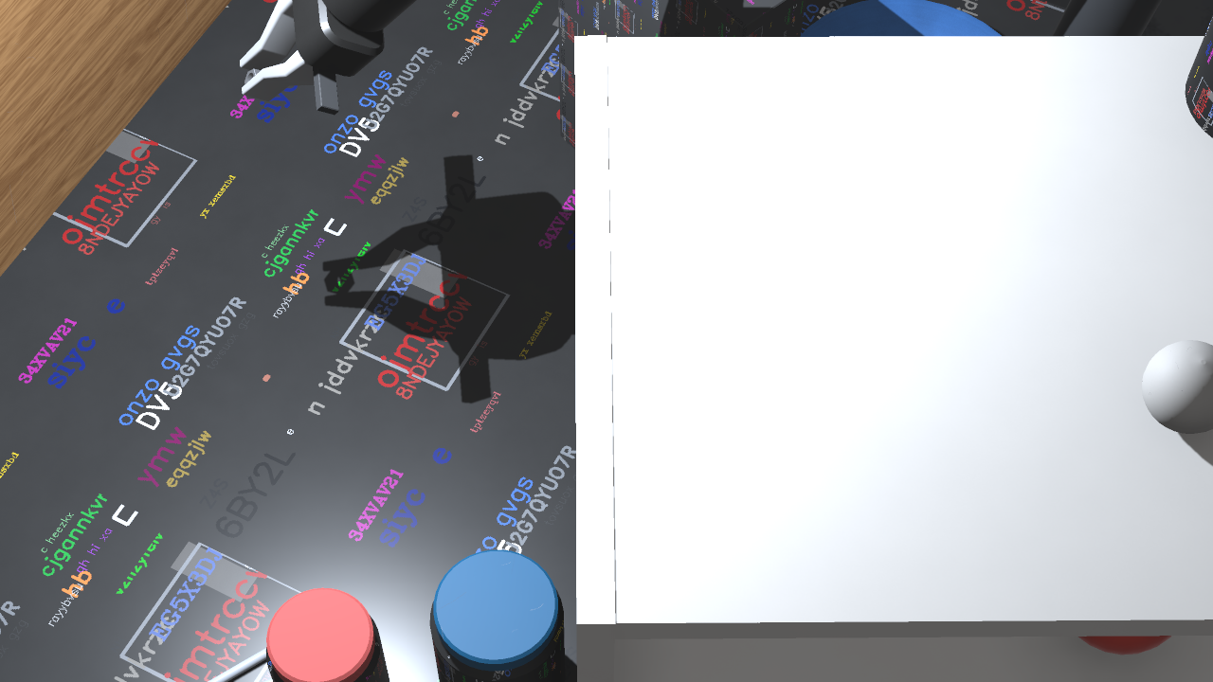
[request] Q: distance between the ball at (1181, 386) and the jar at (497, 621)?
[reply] 50.6 cm
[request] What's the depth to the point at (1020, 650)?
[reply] 92.0 cm
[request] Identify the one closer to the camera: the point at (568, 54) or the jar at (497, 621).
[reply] the jar at (497, 621)
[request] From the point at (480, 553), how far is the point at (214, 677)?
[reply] 21.7 cm
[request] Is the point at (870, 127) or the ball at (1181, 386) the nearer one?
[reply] the ball at (1181, 386)
